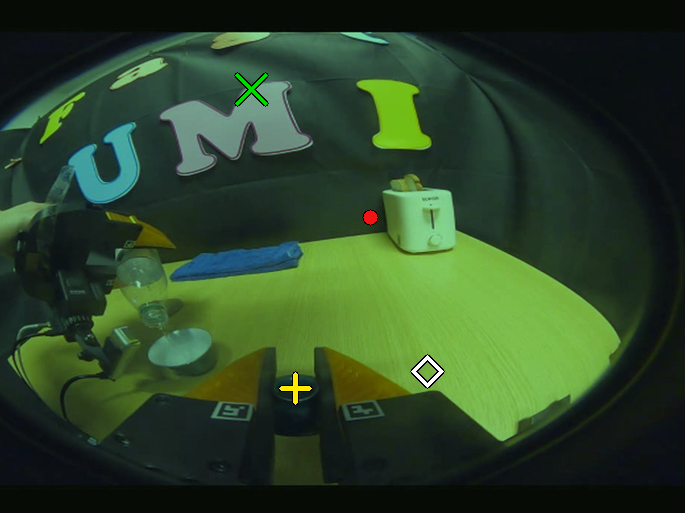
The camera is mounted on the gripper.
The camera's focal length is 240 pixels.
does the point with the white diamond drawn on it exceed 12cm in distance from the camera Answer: yes
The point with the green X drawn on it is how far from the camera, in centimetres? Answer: 45.4cm
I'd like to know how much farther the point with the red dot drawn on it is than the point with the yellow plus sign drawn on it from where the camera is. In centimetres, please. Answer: 61.9cm
